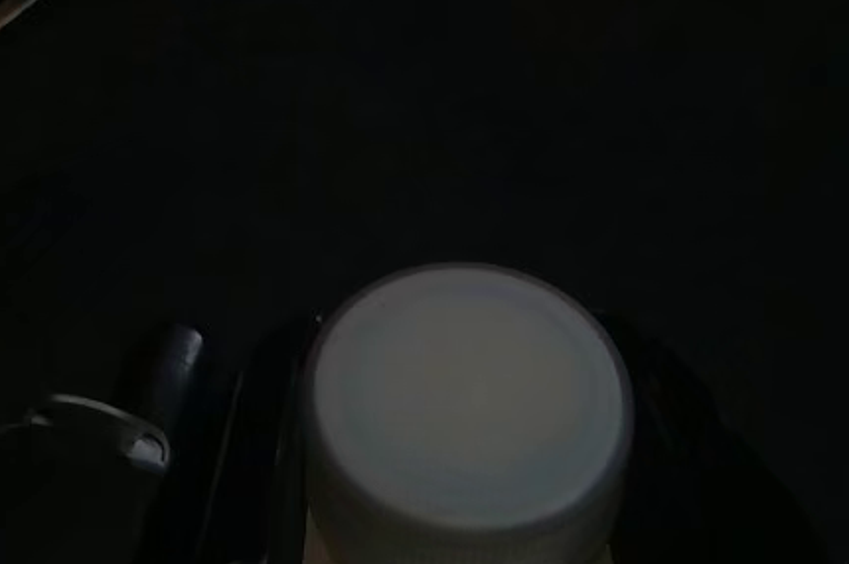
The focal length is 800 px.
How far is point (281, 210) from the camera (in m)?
0.573
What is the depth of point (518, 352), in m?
0.081
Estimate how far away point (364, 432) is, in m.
0.075
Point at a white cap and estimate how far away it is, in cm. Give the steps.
Location: (470, 393)
Edge pixels: (308, 438), (628, 438)
Apparent size = 628 − 308 = 320 px
Physical size ≈ 3.0 cm
Depth = focal length × physical size ÷ apparent size = 800 × 3.0 ÷ 320 = 7.5 cm
